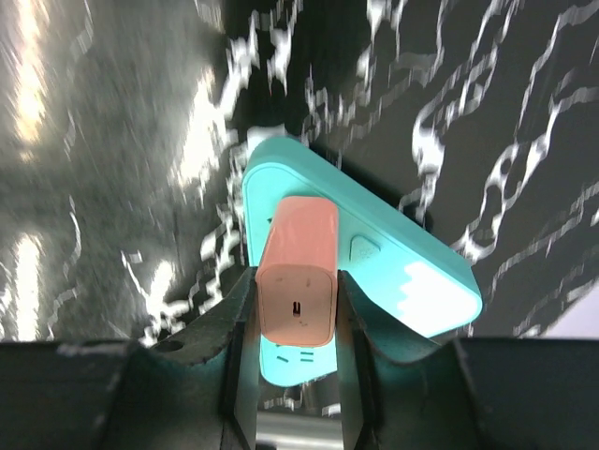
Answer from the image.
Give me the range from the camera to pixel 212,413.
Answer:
Around 6.1 cm.
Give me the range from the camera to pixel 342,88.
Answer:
Around 16.5 cm.
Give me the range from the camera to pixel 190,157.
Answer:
Around 17.5 cm.
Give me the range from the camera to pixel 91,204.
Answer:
Around 18.1 cm.
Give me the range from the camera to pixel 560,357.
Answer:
Around 3.3 cm.
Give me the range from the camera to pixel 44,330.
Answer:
Around 22.3 cm.
